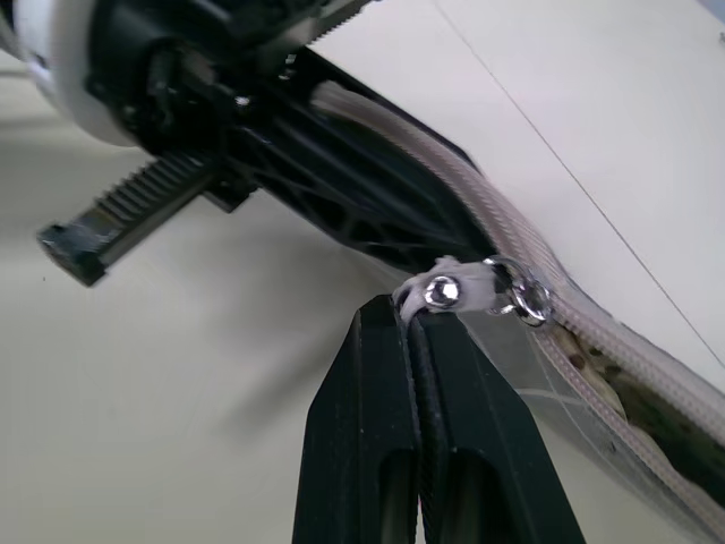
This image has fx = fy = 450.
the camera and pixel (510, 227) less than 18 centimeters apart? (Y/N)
Y.
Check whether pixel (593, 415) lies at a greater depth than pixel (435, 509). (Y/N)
Y.
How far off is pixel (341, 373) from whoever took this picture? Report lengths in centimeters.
7.0 centimeters.
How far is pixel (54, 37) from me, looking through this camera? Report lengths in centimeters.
8.9 centimeters.
